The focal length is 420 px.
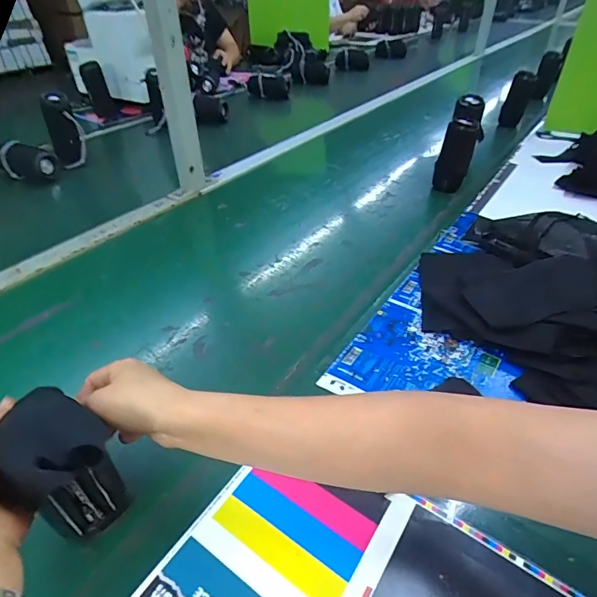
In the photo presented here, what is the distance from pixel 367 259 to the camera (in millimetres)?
727

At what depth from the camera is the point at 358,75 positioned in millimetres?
1551

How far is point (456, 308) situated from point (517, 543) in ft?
0.908

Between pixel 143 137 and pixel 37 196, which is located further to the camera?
pixel 143 137

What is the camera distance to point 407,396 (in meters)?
0.321

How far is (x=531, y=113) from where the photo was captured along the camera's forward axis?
118.1 cm

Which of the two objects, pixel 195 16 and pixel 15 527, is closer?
pixel 15 527

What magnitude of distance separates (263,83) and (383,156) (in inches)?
20.28

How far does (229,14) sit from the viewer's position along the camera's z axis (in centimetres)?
243.6

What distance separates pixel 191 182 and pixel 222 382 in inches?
20.18

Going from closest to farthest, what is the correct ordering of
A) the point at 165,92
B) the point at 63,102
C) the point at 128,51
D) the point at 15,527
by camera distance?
the point at 15,527 < the point at 165,92 < the point at 63,102 < the point at 128,51

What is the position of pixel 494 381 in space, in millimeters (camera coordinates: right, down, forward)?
(233, 99, 501)

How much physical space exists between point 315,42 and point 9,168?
1238 millimetres

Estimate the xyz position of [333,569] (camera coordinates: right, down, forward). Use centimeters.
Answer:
(2.9, 22.6, 35.1)

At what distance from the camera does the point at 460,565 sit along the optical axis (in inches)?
13.86

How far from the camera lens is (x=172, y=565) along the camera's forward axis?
0.353m

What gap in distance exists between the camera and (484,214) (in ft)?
2.649

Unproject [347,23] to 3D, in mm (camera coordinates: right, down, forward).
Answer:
(202, -1129, 1733)

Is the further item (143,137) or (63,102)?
(143,137)

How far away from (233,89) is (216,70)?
7.7 cm

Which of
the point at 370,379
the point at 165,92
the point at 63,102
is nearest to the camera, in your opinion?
the point at 370,379

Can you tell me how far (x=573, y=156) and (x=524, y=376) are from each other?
2.223 feet

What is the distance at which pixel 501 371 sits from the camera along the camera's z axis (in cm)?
51.6
